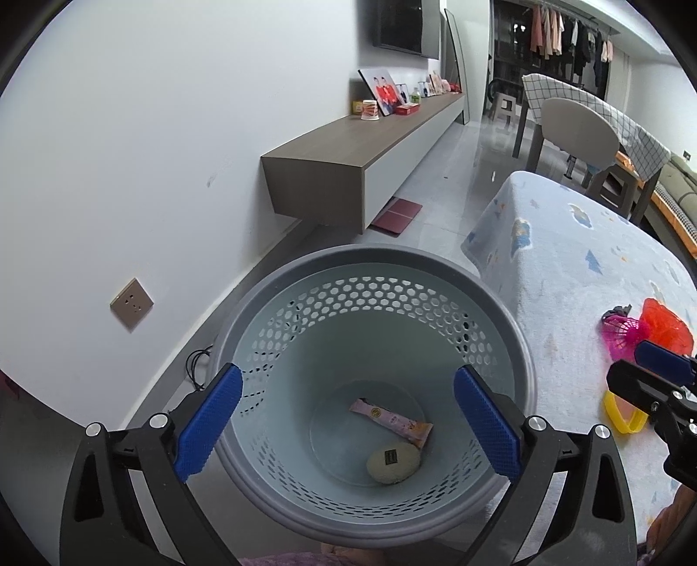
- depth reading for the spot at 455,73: 78 inches
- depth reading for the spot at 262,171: 27 inches
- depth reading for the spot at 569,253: 11 inches
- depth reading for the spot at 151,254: 18 inches
